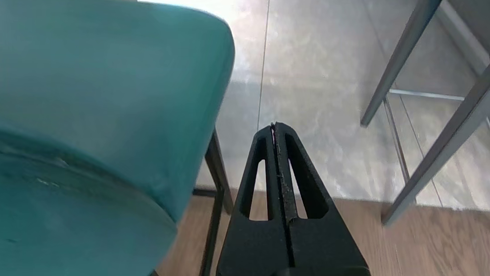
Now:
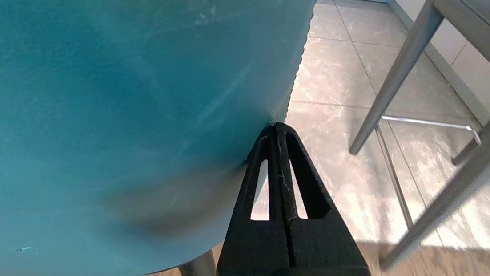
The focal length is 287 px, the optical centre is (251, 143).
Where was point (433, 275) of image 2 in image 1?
[429, 230]
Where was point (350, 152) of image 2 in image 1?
[361, 124]
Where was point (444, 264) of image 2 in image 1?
[441, 221]
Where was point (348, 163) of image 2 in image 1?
[359, 134]
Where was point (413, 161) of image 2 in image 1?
[422, 133]
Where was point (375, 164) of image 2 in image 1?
[384, 136]
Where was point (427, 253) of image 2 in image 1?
[426, 212]
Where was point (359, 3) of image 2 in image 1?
out of view
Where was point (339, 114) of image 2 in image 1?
[354, 89]
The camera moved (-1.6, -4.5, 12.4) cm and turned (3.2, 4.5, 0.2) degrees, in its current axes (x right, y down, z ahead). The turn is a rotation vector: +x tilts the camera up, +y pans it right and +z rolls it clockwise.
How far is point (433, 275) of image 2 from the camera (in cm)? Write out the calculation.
Same point in image 1: (429, 230)
Lens distortion: small
Without the rotation = (429, 230) rotated by (-3.2, -4.5, -0.2) degrees = (402, 243)
Disparity in y = 243 − 275 = -32 px
Pixels from centre = 243 − 143 = 100 px
Depth = (focal length × move down − pixels from centre × move ahead) ÷ disparity = (287 × (-4.5) − 100 × 12.4) ÷ (-32) = (-1291.5 − 1240) ÷ (-32) = -2531.5 ÷ (-32) = 79.1 cm
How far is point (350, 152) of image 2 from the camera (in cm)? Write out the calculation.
Same point in image 1: (361, 124)
Lens distortion: small
Without the rotation = (361, 124) rotated by (-3.2, -4.5, -0.2) degrees = (336, 140)
Disparity in x = 336 − 350 = -14 px
Pixels from centre = 336 − 251 = 85 px
Depth = (focal length × move right − pixels from centre × move ahead) ÷ disparity = (287 × (-1.6) − 85 × 12.4) ÷ (-14) = (-459.2 − 1054) ÷ (-14) = -1513.2 ÷ (-14) = 108.1 cm
